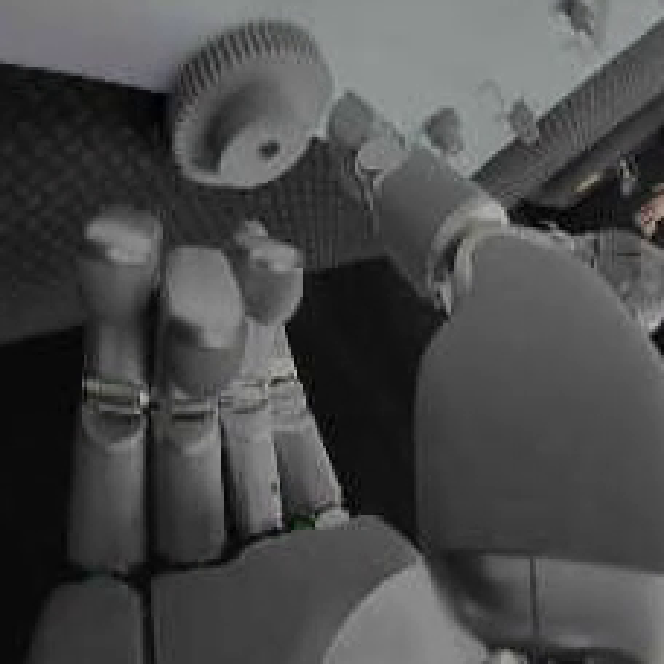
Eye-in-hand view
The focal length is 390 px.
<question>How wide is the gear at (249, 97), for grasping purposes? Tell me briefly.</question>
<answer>59 mm wide.</answer>
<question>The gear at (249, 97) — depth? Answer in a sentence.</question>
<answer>The gear at (249, 97) sits about 115 mm away.</answer>
